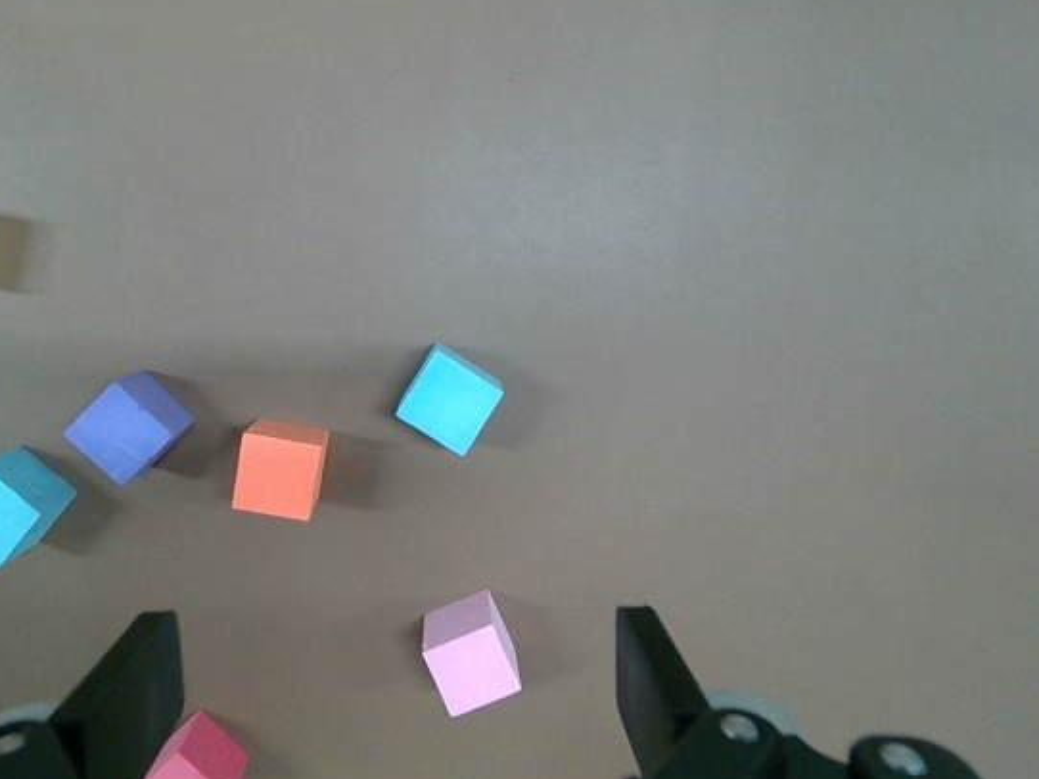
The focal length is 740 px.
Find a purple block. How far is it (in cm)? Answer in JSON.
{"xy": [468, 643], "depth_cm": 57.4}
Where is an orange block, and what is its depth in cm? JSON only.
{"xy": [280, 465], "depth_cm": 55.6}
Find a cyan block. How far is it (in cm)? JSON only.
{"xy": [8, 503], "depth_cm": 55.9}
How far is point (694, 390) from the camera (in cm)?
61.4
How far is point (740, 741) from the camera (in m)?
0.100
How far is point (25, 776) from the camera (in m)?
0.096
